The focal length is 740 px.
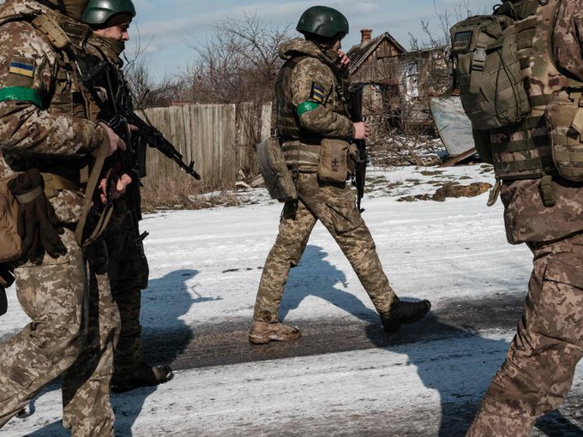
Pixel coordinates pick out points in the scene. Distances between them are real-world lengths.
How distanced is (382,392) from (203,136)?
1188 cm

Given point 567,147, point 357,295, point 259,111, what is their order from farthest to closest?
point 259,111
point 357,295
point 567,147

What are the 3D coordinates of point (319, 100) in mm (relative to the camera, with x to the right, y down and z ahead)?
(185, -784, 4896)

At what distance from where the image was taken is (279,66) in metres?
18.4

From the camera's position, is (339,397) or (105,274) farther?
(339,397)

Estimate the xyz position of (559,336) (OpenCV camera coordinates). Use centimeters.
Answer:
(84, 37, 230)

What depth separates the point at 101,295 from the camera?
3310 millimetres

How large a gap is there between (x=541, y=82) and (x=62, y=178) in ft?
6.21

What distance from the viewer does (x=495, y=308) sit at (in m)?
5.43

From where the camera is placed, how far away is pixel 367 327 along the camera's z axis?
5285mm

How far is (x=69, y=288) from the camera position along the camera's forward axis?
118 inches

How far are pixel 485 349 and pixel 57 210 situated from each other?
108 inches

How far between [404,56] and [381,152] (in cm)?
348

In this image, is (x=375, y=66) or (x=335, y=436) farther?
(x=375, y=66)

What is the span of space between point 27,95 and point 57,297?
0.80 m

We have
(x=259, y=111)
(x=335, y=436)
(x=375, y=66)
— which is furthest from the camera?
(x=375, y=66)

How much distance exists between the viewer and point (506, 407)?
231 centimetres

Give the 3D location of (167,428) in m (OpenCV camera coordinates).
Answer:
(-0.62, 1.06, 3.78)

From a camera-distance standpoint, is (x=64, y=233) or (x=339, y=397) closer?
(x=64, y=233)

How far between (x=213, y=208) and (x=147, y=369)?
7.94 metres

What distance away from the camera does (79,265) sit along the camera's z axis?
3054 mm

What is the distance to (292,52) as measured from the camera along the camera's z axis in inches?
197

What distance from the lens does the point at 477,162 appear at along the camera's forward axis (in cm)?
1602
